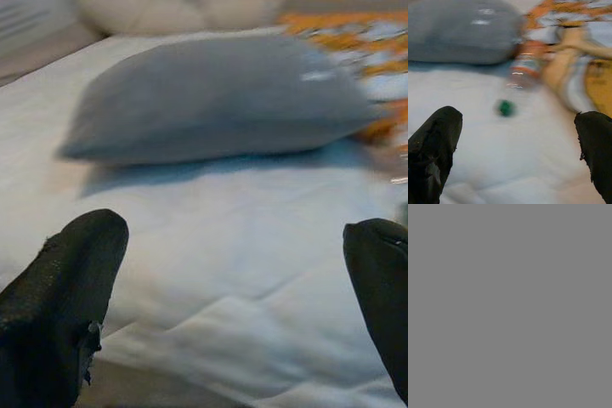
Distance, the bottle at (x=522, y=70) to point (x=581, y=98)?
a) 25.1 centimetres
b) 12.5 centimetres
b
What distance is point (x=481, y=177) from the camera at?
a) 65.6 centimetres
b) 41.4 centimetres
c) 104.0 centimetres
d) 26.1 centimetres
d
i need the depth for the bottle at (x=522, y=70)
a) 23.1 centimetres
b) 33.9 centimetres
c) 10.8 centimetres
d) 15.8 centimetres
b
